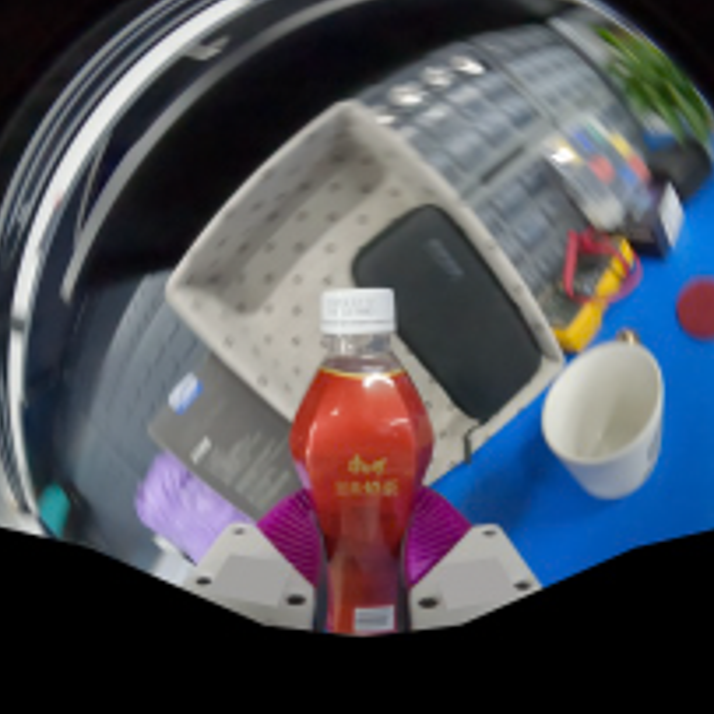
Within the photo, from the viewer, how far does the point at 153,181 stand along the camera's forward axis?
0.209m

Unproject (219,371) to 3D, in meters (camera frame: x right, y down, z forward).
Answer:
(-0.161, 0.016, 0.336)

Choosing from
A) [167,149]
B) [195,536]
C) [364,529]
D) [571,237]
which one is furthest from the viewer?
[195,536]

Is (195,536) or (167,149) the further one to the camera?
(195,536)

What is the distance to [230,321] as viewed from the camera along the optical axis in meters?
0.297

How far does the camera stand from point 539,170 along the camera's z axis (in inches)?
11.70

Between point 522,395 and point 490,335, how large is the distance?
86mm

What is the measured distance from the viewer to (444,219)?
0.792 feet

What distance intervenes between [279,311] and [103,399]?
63.2 centimetres

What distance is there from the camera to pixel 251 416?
0.346 m

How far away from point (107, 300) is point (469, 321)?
0.697 metres

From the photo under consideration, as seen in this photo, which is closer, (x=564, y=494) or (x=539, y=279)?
(x=564, y=494)

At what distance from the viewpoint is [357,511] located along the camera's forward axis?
10.1cm

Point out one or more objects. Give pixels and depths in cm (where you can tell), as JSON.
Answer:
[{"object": "dark panel", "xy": [451, 311], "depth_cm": 26.3}, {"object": "grey pegboard tray", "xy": [293, 262], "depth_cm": 31.9}, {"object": "white paper cup", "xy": [606, 413]}, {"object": "plastic bottle", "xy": [360, 459]}]

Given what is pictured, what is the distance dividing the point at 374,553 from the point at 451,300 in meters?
0.216

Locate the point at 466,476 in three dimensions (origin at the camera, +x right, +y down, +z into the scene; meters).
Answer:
(0.115, 0.127, 0.295)

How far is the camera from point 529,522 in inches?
7.61

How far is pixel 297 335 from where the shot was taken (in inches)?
13.57
